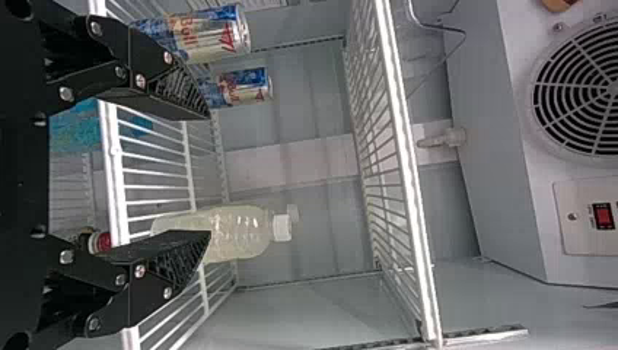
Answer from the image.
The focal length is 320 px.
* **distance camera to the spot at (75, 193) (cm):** 63.4
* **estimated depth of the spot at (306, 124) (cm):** 65.6
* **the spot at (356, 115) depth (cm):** 61.4
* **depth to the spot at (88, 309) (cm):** 10.1
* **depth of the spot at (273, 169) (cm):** 63.6
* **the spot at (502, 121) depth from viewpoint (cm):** 46.6
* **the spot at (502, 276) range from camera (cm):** 48.0
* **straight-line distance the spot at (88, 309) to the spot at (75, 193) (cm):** 67.2
